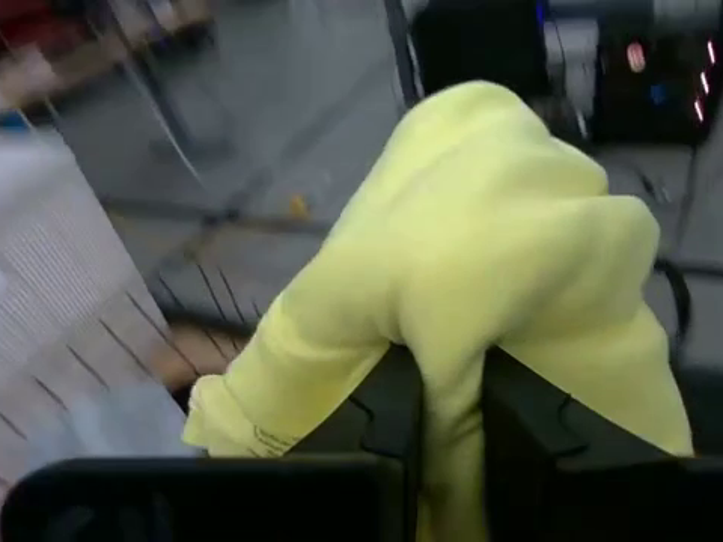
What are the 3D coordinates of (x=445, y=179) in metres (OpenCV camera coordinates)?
(0.018, -0.019, 0.103)

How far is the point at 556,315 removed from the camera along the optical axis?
0.092 meters

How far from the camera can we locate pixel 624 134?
2.143m

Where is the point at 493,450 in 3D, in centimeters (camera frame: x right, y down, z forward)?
(2.1, 2.9, 7.6)

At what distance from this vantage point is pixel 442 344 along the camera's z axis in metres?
0.089

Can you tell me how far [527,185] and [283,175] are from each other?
2.600 metres

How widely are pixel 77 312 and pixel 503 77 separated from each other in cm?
197.9

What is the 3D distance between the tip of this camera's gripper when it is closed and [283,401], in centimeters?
3.7

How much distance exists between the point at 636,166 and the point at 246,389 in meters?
2.264

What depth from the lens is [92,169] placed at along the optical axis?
10.829 ft

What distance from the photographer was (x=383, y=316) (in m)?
0.098

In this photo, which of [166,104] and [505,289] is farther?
[166,104]

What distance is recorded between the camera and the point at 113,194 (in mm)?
2921

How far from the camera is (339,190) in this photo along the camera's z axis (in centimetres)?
236.0

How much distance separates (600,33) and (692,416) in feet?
6.904

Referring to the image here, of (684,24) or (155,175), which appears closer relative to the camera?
(684,24)

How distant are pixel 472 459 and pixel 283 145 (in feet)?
9.649

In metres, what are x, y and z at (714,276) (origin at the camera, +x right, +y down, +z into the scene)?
(1.120, 0.017, 1.466)

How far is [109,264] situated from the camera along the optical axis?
46.0cm

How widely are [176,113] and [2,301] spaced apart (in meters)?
2.991

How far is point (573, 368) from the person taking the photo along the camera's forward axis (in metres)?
0.094

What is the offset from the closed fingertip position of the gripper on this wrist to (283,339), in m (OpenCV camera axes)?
(-0.035, -0.003, 0.006)

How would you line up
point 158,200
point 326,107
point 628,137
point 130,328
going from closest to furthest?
point 130,328, point 628,137, point 158,200, point 326,107

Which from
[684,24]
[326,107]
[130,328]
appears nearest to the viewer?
[130,328]

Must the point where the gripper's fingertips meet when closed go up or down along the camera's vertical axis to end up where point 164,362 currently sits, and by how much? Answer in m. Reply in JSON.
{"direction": "down", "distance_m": 0.074}

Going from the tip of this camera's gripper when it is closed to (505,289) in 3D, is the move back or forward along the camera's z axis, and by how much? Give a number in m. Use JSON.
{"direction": "back", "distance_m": 0.021}

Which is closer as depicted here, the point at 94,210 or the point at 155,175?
the point at 94,210
